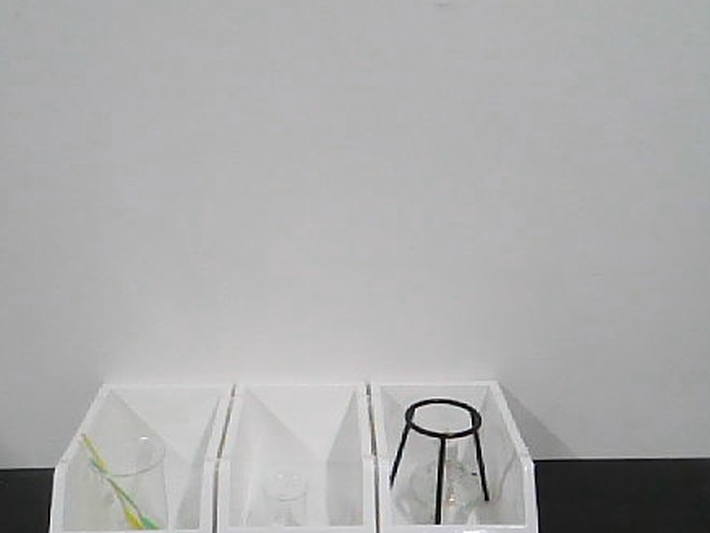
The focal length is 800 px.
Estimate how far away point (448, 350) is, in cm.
94.3
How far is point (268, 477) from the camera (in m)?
0.975
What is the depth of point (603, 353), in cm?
95.1
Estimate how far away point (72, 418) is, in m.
0.968
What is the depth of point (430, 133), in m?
0.839
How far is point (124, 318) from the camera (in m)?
0.912
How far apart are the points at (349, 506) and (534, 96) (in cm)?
48.6
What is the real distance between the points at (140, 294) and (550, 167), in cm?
47.3
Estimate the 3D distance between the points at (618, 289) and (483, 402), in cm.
20.2
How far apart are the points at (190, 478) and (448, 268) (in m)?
0.396
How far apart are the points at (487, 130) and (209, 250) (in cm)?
32.6
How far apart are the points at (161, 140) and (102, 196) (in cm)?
9.0
